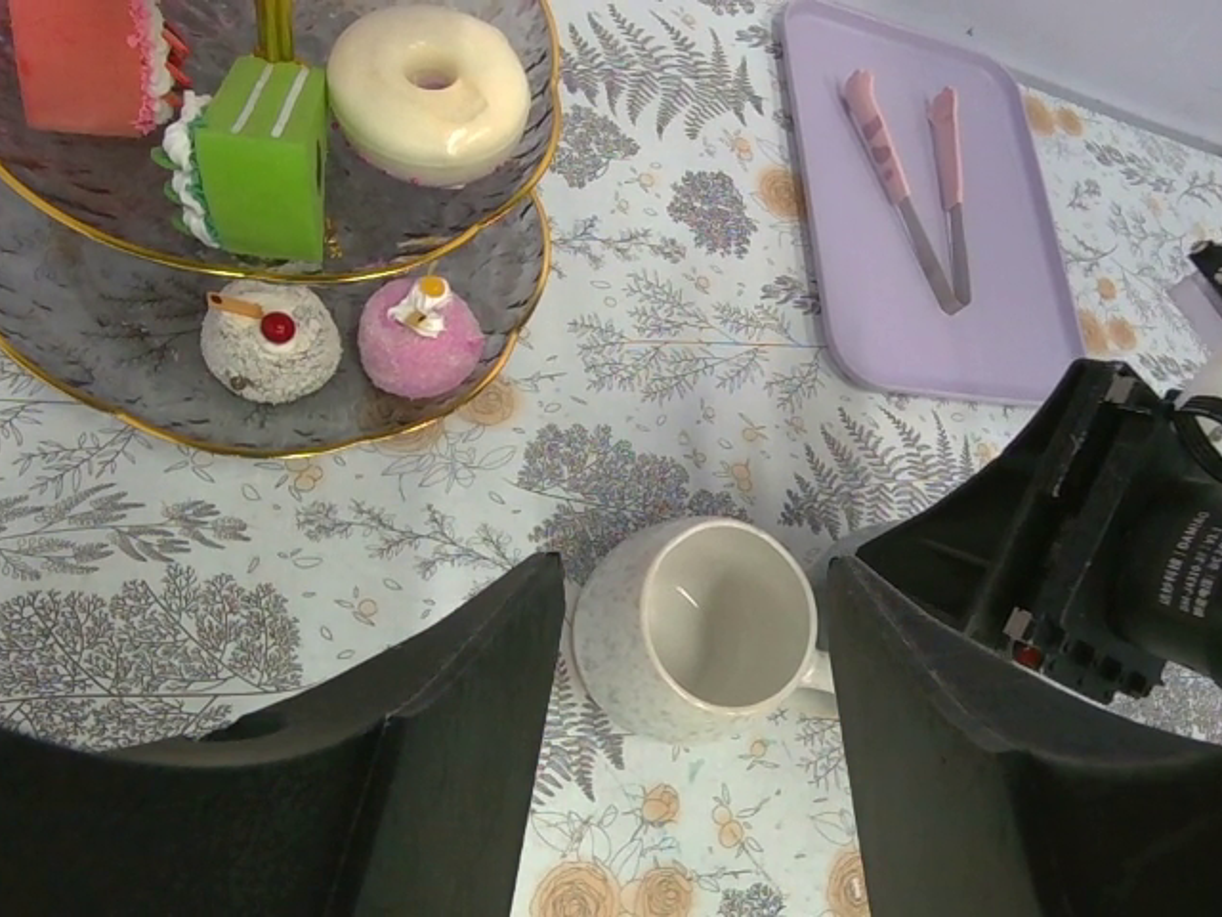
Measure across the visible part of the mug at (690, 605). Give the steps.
True size: about 8.6 cm
Opposite edges: (674, 523), (716, 738)
Size in pixels = sqrt((716 - 674)^2 + (738 - 523)^2) = 219 px
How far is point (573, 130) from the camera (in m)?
0.48
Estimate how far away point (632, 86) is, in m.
0.51
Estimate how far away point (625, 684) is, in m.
0.32
